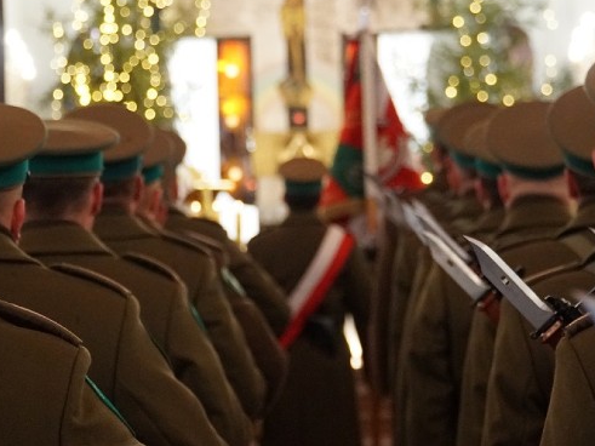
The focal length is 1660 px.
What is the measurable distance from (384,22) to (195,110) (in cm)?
284

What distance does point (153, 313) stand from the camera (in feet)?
13.3

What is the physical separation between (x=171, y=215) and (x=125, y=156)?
2282 mm

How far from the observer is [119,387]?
316 cm

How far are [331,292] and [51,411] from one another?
20.0 feet

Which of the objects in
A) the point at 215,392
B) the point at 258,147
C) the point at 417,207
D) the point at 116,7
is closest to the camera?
the point at 215,392

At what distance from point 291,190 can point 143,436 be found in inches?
223

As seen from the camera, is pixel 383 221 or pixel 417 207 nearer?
pixel 417 207

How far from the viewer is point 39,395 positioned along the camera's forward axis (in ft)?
7.73

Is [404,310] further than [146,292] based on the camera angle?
Yes

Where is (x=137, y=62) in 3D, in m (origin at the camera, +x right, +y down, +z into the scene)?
(-1.80, -1.81, 18.71)

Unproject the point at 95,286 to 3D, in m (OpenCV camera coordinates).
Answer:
(-0.40, 0.13, 3.32)

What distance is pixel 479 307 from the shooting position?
3170mm

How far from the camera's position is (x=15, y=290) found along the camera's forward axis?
10.6ft

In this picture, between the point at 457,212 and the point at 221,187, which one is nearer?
the point at 457,212

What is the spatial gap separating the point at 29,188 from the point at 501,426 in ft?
4.27

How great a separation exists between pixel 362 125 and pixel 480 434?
770cm

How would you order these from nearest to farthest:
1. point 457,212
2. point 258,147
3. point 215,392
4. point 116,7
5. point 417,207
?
point 215,392, point 417,207, point 457,212, point 116,7, point 258,147

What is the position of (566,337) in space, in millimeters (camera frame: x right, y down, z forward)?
(414, 176, 2551)

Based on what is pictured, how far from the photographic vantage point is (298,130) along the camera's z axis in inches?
892

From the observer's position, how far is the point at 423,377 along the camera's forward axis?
5576mm

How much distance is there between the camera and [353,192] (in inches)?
471

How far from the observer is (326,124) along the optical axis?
22.8 meters
